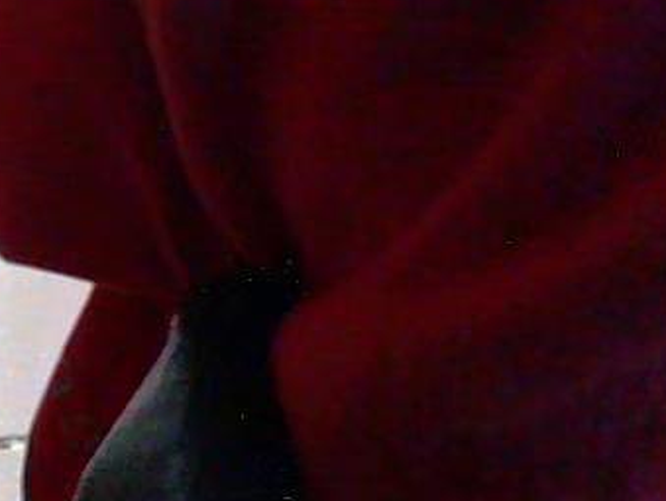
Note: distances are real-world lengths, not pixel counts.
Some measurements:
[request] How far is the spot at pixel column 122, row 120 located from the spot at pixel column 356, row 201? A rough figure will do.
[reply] 0.03 m
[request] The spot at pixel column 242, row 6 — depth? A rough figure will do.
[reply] 0.06 m
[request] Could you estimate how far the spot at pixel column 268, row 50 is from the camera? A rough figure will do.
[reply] 0.06 m
